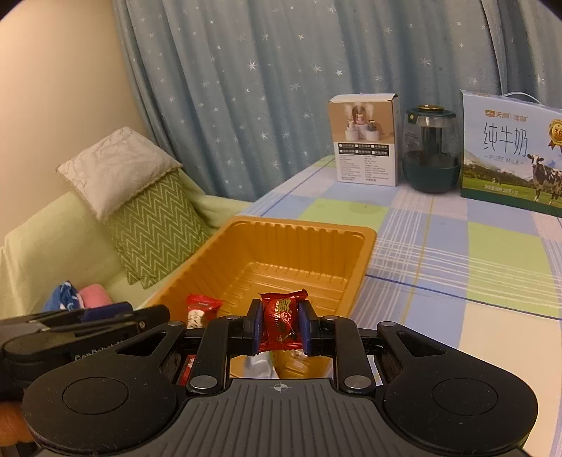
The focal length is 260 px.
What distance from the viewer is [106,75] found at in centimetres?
94.7

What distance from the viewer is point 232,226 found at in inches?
14.83

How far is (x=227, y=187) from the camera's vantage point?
3.849ft

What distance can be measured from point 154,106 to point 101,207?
63.0 cm

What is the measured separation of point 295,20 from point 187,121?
71.1 centimetres

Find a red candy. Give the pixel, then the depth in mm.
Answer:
[281,316], 131 mm

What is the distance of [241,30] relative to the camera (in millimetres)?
646

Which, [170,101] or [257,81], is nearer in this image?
[257,81]

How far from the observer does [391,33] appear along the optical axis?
459mm

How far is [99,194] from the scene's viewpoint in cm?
79.8

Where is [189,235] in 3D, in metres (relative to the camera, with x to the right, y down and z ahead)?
(-0.374, -0.033, 1.047)

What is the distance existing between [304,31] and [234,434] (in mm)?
833

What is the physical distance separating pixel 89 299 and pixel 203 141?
86.8cm

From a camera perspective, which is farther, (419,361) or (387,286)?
(387,286)

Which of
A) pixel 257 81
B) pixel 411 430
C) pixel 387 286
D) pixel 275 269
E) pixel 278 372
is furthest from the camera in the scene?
pixel 257 81

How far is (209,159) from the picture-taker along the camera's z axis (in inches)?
47.76

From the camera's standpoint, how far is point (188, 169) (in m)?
1.253

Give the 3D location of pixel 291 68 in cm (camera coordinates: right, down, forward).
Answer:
(3.3, -53.4, 67.4)
